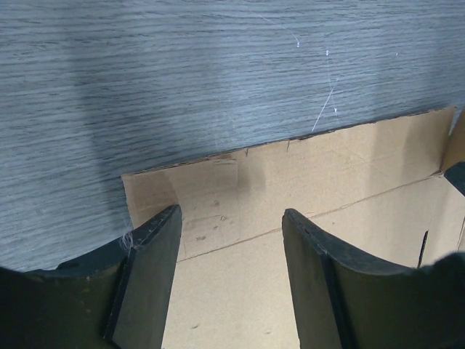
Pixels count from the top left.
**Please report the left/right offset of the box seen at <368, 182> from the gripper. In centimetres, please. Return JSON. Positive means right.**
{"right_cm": 10.3}

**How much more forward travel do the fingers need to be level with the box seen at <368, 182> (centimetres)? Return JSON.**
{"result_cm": 4.9}

